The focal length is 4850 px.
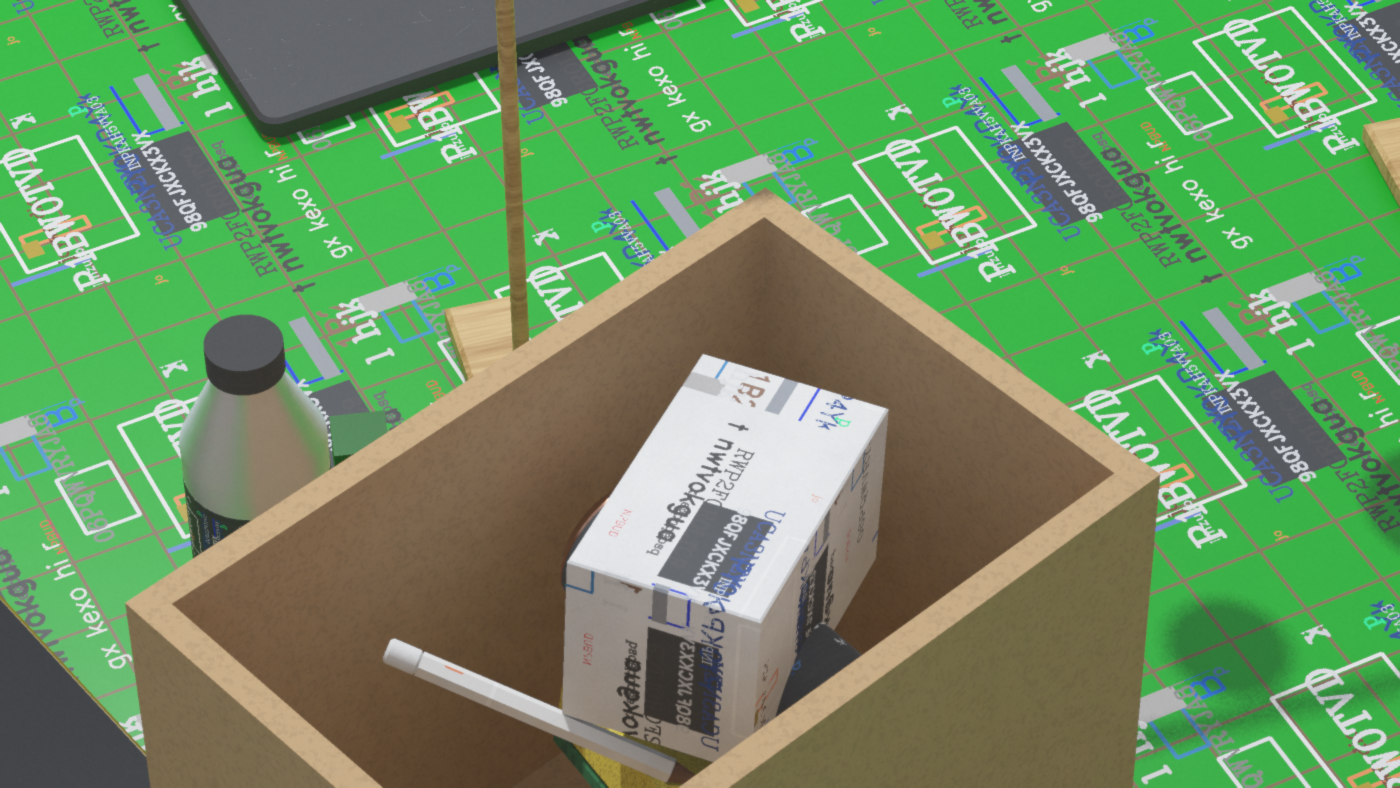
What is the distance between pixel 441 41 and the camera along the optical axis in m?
2.162

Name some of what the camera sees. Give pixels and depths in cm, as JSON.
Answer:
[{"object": "pencil", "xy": [535, 712], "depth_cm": 169.8}]

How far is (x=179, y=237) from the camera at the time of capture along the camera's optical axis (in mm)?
2092

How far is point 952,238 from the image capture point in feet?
6.851

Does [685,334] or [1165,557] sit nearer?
[685,334]

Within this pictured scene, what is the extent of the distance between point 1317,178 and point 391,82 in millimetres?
409

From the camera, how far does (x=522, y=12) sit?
85.62 inches

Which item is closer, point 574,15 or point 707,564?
point 707,564

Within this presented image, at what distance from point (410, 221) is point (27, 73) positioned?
200 mm

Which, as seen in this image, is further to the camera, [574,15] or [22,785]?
[574,15]

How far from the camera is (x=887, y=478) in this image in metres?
1.809

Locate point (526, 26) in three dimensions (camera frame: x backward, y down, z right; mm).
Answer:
(-2168, -164, -78)

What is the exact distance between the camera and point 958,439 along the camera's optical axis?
175.6 cm

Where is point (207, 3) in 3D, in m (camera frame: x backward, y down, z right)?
(-2.181, -0.176, -0.221)

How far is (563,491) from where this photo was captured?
5.855ft

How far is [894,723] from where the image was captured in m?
1.649

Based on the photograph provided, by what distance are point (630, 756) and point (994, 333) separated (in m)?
0.408

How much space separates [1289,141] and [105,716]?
0.594 m
